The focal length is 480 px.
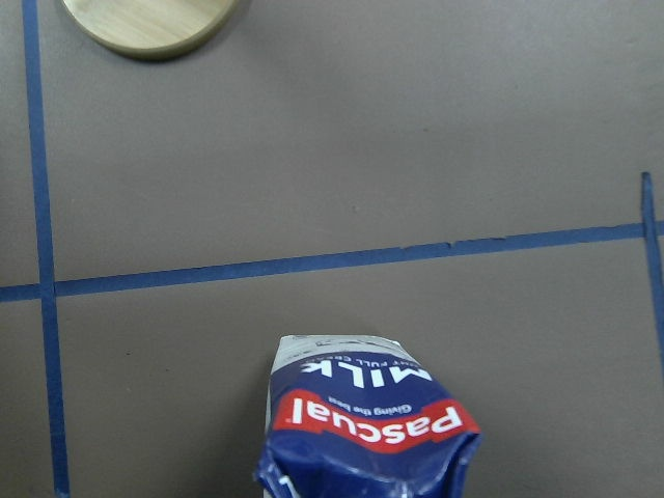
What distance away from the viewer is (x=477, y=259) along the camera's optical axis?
0.319 m

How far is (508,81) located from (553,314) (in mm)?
159

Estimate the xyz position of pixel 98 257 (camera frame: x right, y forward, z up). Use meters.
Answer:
(-0.154, 0.317, -0.004)

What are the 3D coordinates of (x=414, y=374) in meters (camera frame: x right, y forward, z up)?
(0.035, 0.203, -0.051)

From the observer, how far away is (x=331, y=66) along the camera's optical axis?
32.6cm

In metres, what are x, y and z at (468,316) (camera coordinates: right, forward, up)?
(0.089, 0.316, -0.043)

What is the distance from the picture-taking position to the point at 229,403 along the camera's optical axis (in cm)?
31.2

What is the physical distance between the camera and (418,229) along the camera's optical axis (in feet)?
1.049

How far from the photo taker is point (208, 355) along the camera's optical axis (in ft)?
1.029

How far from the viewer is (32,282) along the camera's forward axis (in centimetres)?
31.5

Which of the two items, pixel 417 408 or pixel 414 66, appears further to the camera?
pixel 414 66

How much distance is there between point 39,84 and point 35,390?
0.203 metres

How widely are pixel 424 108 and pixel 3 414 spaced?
13.42 inches

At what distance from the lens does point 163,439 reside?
0.310 meters

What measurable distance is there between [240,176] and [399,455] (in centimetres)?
22.0

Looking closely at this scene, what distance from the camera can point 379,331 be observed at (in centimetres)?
31.5

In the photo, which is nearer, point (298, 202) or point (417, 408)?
point (417, 408)

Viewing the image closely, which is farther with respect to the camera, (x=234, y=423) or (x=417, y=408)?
(x=234, y=423)

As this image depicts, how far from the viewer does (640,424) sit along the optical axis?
0.313 meters

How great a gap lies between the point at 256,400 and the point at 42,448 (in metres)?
0.141

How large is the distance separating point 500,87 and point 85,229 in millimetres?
293
